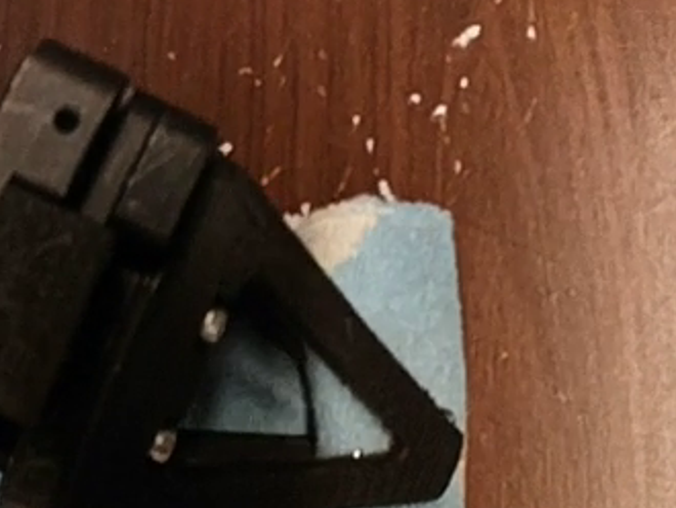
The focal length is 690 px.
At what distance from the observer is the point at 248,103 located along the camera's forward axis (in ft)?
0.606

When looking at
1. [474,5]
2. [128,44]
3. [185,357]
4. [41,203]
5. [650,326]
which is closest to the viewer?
[41,203]

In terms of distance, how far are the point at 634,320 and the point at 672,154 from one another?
0.139ft

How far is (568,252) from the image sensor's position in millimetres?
159

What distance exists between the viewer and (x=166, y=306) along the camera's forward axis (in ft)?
0.337

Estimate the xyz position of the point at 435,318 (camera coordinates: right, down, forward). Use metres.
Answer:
(0.020, 0.013, 0.143)

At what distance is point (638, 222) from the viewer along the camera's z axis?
0.156 metres

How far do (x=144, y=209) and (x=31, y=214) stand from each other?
0.051 feet

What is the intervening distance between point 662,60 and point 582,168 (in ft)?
0.123

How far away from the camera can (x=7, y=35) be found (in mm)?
212

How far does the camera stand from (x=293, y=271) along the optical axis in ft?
0.388

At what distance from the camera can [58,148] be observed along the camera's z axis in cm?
7.7

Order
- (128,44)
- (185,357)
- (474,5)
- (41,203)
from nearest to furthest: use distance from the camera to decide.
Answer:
(41,203) < (185,357) < (474,5) < (128,44)

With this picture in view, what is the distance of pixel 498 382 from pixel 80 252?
0.109 m

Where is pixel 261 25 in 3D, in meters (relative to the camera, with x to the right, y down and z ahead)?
(-0.021, -0.065, 0.188)

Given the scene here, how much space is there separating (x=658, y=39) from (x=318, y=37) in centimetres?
9.1

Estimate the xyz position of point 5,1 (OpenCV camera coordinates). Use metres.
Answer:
(-0.117, -0.092, 0.216)

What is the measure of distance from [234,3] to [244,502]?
0.460ft

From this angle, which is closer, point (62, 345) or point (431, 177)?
point (62, 345)

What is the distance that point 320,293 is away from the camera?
123 millimetres

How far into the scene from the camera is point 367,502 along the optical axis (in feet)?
0.432

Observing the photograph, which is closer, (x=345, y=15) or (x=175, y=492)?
(x=175, y=492)

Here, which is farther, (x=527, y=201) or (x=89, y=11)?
(x=89, y=11)
